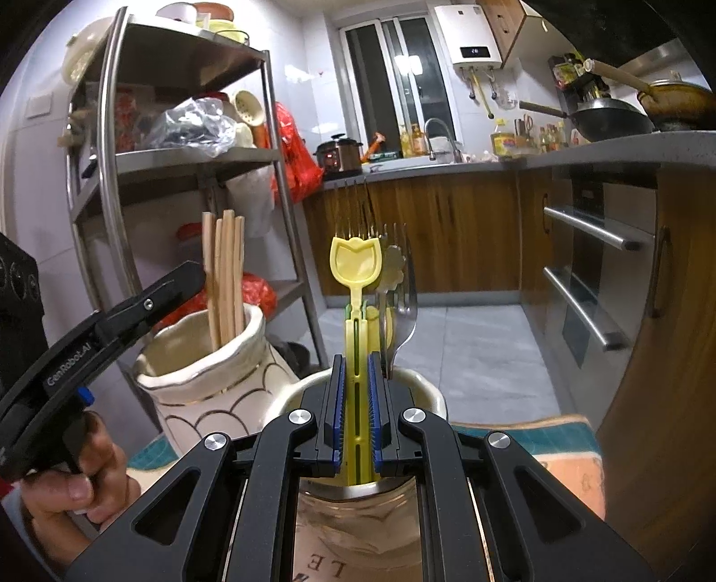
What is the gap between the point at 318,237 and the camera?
5.326 feet

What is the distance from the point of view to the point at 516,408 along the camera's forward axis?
2.531 feet

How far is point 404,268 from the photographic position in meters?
0.140

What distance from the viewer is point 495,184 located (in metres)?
1.185

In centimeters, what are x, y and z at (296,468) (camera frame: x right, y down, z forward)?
(-1.7, 4.8, 6.5)

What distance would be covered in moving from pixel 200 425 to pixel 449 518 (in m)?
0.110

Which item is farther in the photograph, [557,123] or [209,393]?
[557,123]

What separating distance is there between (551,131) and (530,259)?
0.843 metres

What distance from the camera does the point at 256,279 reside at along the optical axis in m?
0.718

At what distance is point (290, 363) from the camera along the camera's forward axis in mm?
980

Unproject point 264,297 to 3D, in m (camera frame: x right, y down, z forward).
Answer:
(-0.241, 0.003, 0.678)

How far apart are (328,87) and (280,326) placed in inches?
66.47

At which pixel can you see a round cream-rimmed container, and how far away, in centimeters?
(425,390), 11.7 centimeters

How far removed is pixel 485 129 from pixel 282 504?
2057mm

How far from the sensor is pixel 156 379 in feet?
0.307

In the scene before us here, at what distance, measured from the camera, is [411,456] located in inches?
2.61

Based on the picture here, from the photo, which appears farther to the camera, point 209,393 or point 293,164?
point 293,164

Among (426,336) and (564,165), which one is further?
(426,336)
